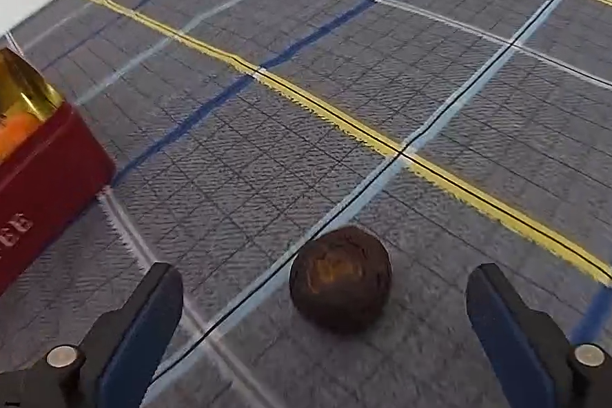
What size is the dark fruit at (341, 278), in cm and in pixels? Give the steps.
Real span ≈ 3.5 cm
Endpoints: (318, 326), (366, 230)
Span in pixels = √((366 − 318)² + (326 − 230)²) = 107 px
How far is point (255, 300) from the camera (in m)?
0.148
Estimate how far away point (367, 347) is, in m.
0.130
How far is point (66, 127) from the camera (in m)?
0.173
